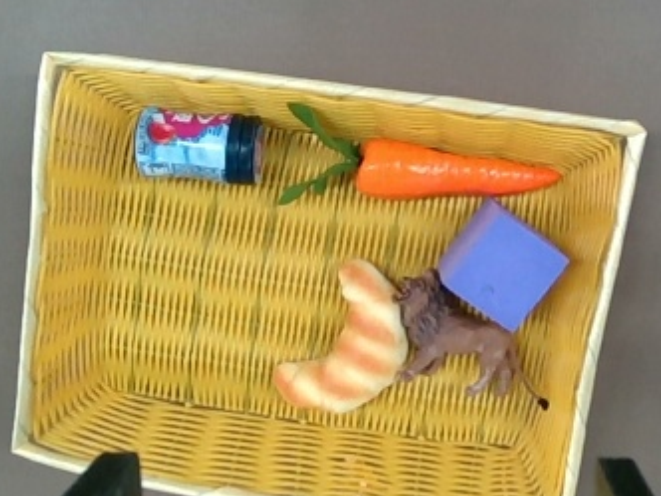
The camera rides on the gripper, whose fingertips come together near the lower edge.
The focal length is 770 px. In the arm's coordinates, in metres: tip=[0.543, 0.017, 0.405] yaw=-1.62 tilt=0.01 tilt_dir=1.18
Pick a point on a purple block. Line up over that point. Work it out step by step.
Purple block: pixel (498, 265)
Spot straight below the gripper: (412, 214)
Gap right in the picture ≈ 0.057 m
Gap up in the picture ≈ -0.025 m
Picture right, in the arm's axes = (cos(yaw), sin(yaw)) = (cos(-1.62), sin(-1.62)) = (-0.049, -0.999)
Picture up, in the arm's axes = (-sin(yaw), cos(yaw)) = (0.999, -0.049)
Move = gap right * picture right + gap up * picture up = 0.057 * (-0.049, -0.999) + (-0.025) * (0.999, -0.049) = (-0.028, -0.056) m
Target = tip + move = (0.543, 0.017) + (-0.028, -0.056) = (0.515, -0.039) m
Distance to move = sqrt((-0.028)^2 + (-0.056)^2) = 0.063 m
Already lined up (within 0.02 m)? 0.063 >= 0.02, so no
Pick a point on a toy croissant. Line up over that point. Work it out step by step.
Toy croissant: pixel (363, 365)
Spot straight below the gripper: (412, 214)
Gap right in the picture ≈ -0.035 m
Gap up in the picture ≈ -0.102 m
Picture right, in the arm's axes = (cos(yaw), sin(yaw)) = (cos(-1.62), sin(-1.62)) = (-0.049, -0.999)
Picture up, in the arm's axes = (-sin(yaw), cos(yaw)) = (0.999, -0.049)
Move = gap right * picture right + gap up * picture up = -0.035 * (-0.049, -0.999) + (-0.102) * (0.999, -0.049) = (-0.100, 0.040) m
Target = tip + move = (0.543, 0.017) + (-0.100, 0.040) = (0.443, 0.057) m
Distance to move = sqrt((-0.100)^2 + 0.040^2) = 0.108 m
Already lined up (within 0.02 m)? 0.108 >= 0.02, so no
